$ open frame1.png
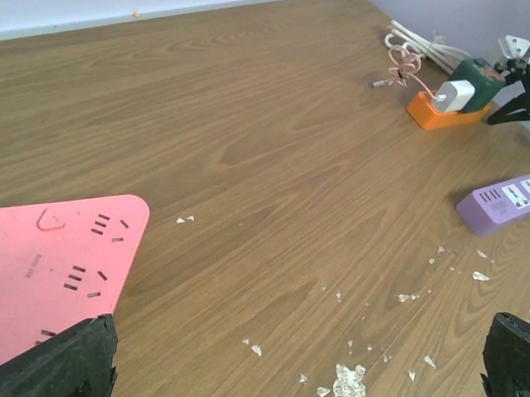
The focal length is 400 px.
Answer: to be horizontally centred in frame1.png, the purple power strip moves left.
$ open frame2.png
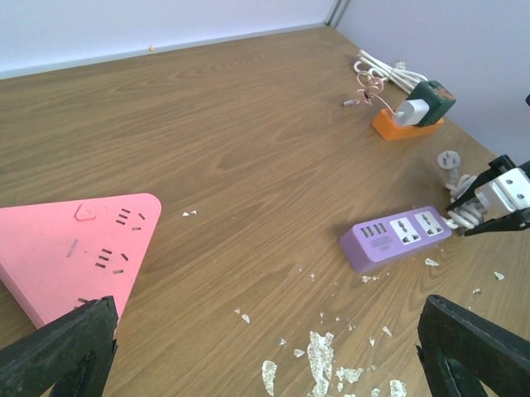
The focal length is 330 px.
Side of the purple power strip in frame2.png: right.
